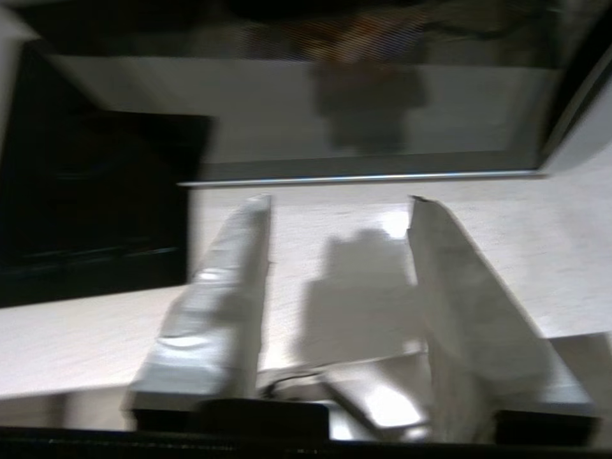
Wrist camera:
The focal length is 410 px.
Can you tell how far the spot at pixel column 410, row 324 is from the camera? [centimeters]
39.1 centimeters from the camera.
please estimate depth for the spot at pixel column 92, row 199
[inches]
Estimated at 20.9 inches.
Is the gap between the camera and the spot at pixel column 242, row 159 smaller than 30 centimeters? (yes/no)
no
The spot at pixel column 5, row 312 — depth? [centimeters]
Looks like 51.7 centimeters.
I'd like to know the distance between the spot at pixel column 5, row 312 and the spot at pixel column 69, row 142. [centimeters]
24.1 centimeters
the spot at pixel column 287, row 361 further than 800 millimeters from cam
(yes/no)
no
